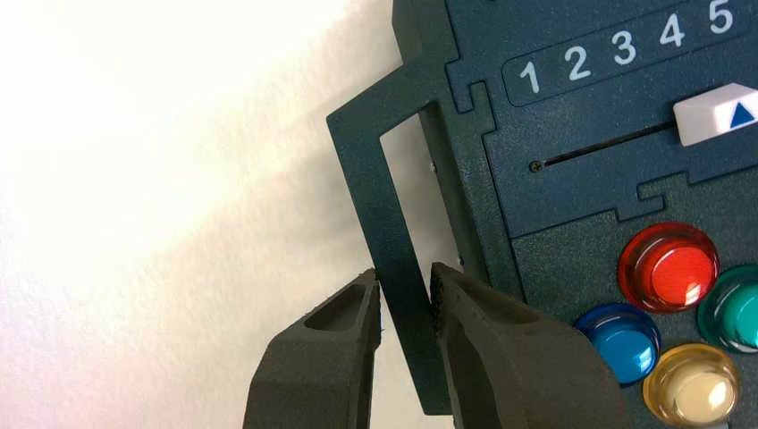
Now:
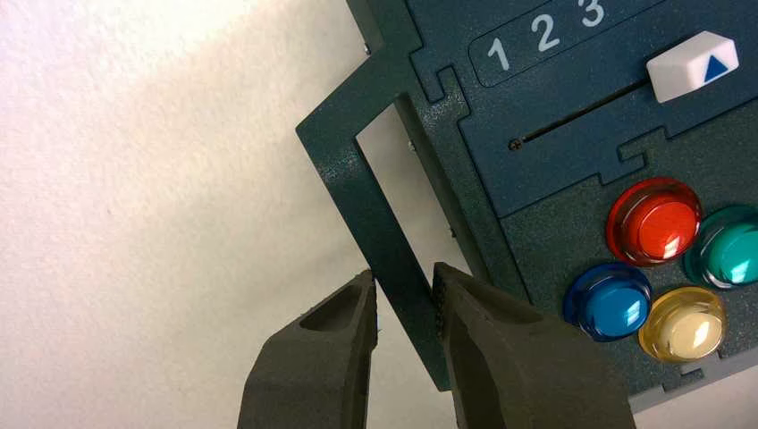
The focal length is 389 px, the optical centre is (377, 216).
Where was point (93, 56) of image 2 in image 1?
[215, 298]
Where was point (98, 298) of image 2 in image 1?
out of view
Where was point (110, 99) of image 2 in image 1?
[225, 331]
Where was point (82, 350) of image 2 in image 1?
out of view
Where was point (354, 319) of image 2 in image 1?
on the gripper
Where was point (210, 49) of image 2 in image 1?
[315, 294]
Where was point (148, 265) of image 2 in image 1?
out of view
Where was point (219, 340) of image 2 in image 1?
out of view
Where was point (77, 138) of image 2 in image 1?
[193, 361]
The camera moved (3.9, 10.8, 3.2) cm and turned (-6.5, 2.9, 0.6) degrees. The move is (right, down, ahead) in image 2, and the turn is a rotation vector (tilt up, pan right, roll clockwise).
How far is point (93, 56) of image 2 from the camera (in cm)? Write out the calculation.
Match in image 1: (215, 298)
Lens distortion: small
Corrected for the turn = (215, 298) rotated by (6.5, -2.9, -0.6) degrees = (195, 256)
Shift in y = 256 - 56 = 200 px
Pixels from centre = 256 - 216 = 40 px
Depth = (focal length * move down - pixels from centre * move ahead) / shift = (389 * 10.8 - 40 * 3.2) / 200 = (4201.2 - 128) / 200 = 4073.2 / 200 = 20.4 cm
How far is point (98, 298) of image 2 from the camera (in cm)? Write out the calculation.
Match in image 1: out of view, so can't triangulate
Estimated depth: about 24.1 cm
